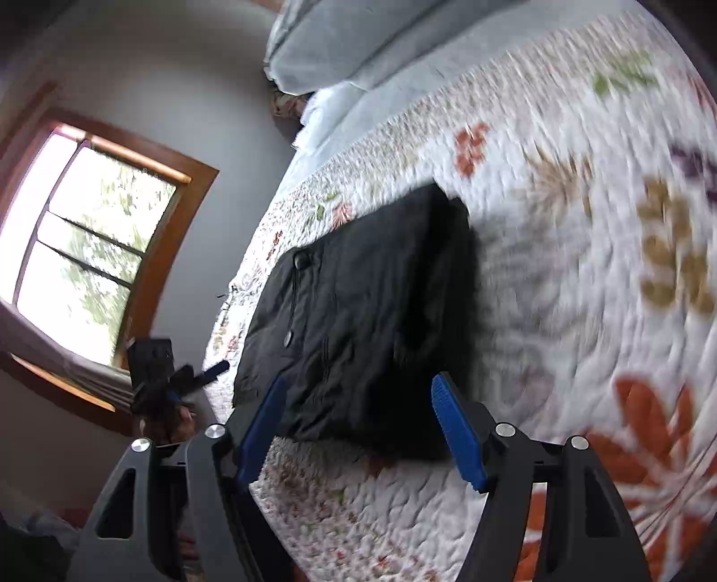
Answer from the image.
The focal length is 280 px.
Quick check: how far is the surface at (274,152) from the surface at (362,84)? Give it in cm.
The vector from the surface at (274,152) to the surface at (362,84) has a length of 121.4 cm.

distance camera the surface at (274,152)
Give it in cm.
The surface at (274,152) is at a depth of 166.5 cm.

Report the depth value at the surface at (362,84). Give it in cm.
The z-distance from the camera to the surface at (362,84) is 67.4 cm.

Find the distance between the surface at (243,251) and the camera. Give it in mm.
Relative to the camera, the surface at (243,251) sits at a depth of 1552 mm.

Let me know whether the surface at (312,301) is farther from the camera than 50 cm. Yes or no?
No

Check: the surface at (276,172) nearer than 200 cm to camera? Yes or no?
Yes

